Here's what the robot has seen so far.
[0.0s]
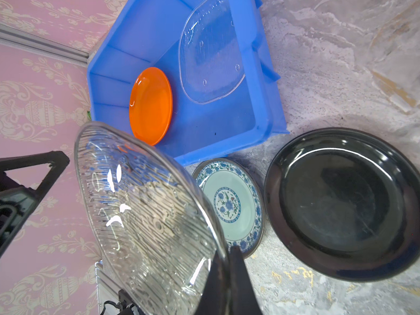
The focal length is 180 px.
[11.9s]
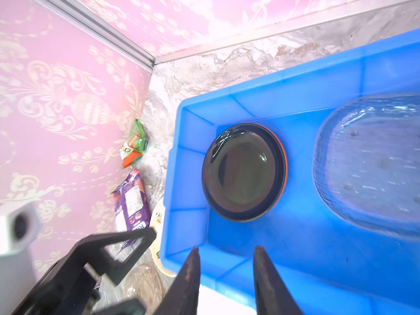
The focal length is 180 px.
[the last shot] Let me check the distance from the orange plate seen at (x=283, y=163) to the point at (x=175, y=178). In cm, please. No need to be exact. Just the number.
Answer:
17
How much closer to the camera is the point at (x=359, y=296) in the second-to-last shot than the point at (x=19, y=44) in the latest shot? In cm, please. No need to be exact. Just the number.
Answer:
25
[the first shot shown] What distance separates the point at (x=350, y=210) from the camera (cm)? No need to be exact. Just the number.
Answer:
18
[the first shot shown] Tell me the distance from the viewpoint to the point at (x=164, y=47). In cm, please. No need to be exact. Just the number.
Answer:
36
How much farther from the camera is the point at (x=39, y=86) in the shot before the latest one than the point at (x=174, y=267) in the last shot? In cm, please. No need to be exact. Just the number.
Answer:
38
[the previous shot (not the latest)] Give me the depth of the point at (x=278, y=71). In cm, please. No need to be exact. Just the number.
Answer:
23
